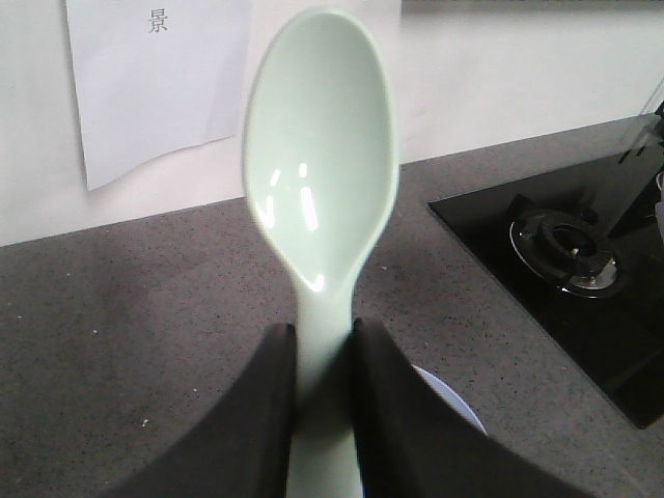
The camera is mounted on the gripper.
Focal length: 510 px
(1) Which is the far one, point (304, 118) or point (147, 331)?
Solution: I'd go with point (147, 331).
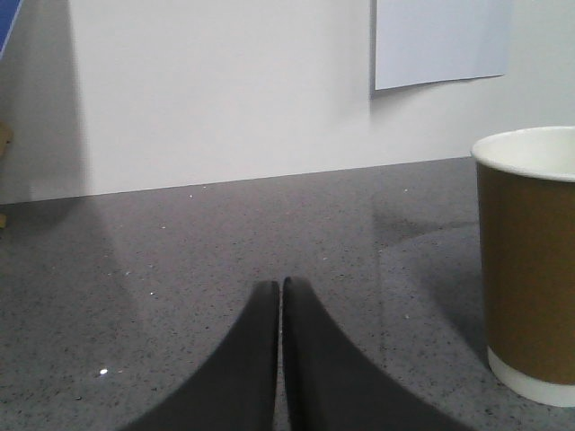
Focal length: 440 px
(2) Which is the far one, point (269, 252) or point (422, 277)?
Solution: I'd go with point (269, 252).
